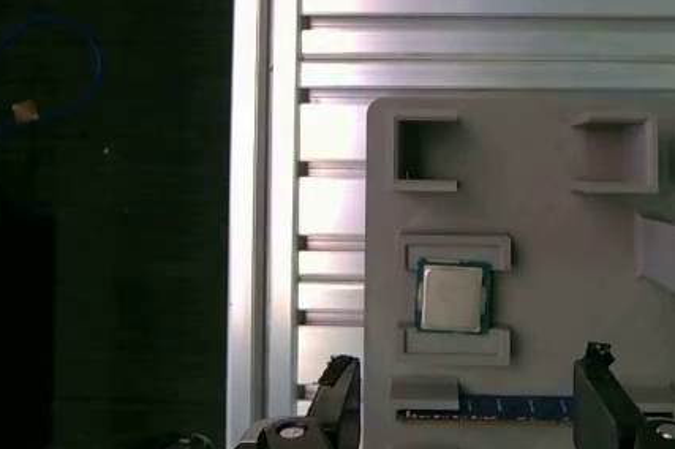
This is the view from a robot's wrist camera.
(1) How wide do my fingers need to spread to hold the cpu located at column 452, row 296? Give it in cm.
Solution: 3.7 cm
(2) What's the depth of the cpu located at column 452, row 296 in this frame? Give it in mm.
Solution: 315 mm
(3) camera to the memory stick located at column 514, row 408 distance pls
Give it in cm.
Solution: 31.2 cm
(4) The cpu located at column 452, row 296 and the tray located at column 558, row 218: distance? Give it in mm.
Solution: 69 mm
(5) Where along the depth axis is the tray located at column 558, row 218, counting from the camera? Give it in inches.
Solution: 13.0 in
